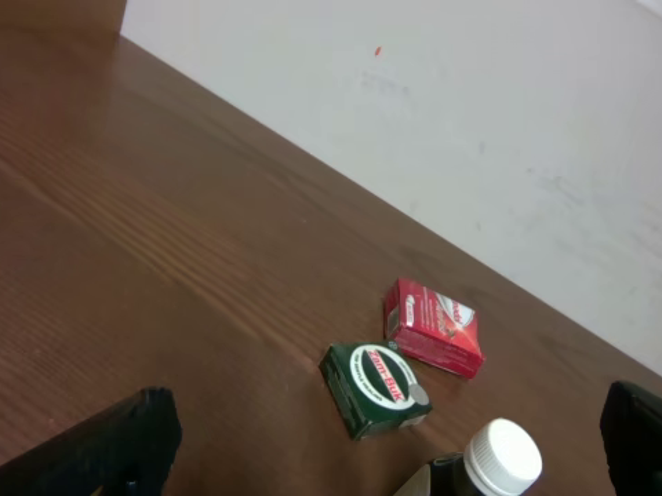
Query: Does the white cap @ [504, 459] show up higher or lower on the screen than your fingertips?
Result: In the photo, the white cap @ [504, 459] appears lower than the fingertips.
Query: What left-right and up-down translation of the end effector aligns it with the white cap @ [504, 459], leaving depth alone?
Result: 5.3 centimetres to the right and 9.4 centimetres down.
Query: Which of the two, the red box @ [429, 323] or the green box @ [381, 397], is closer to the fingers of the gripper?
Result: Nearer: the green box
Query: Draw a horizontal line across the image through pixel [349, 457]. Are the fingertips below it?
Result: No.
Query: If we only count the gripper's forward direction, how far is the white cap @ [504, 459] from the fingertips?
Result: 6.2 centimetres more.
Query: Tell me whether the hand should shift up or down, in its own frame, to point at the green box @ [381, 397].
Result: The gripper should go down.
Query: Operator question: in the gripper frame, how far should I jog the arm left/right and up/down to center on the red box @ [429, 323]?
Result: The gripper should go 4.1 centimetres to the right and 15.4 centimetres down.
